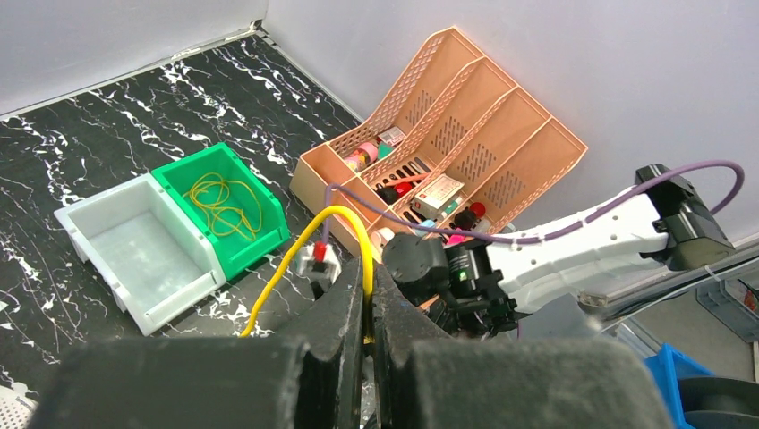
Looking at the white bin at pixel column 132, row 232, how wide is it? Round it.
~12 cm.
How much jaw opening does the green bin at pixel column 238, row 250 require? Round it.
~12 cm.
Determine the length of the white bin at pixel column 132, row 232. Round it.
~19 cm.
